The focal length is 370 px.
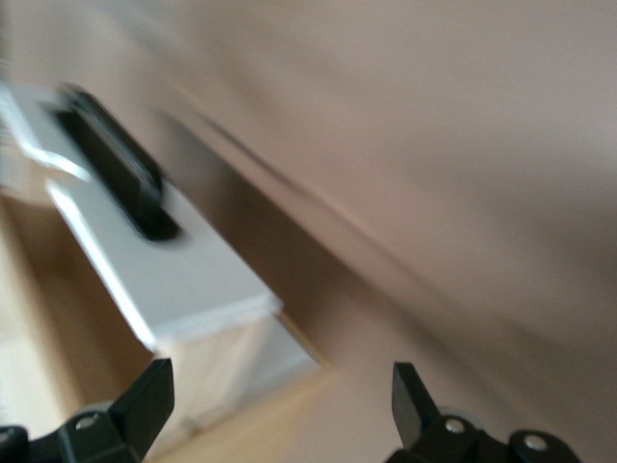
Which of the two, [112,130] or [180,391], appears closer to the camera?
[180,391]

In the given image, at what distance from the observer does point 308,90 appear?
0.326 m

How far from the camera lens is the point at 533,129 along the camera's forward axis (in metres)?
0.220

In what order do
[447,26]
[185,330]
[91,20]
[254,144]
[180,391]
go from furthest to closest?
[91,20]
[254,144]
[447,26]
[180,391]
[185,330]

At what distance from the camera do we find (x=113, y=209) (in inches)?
9.56

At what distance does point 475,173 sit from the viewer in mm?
244

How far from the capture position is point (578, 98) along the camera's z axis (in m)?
0.204

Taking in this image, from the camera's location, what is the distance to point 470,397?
10.45 inches

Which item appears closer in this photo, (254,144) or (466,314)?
(466,314)

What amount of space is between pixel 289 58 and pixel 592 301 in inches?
11.59

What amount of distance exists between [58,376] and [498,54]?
36.4 cm

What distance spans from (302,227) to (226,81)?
183 millimetres

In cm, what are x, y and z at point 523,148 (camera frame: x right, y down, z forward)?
(12.9, -5.2, 22.5)

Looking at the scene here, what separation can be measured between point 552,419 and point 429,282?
112mm

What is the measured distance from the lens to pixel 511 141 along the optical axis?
0.749 feet

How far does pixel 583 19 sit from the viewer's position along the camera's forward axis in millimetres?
199

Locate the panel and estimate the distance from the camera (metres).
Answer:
(165, 280), 0.207 metres

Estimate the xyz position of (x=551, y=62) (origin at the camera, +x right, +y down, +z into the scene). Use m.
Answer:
(0.137, -0.097, 0.210)
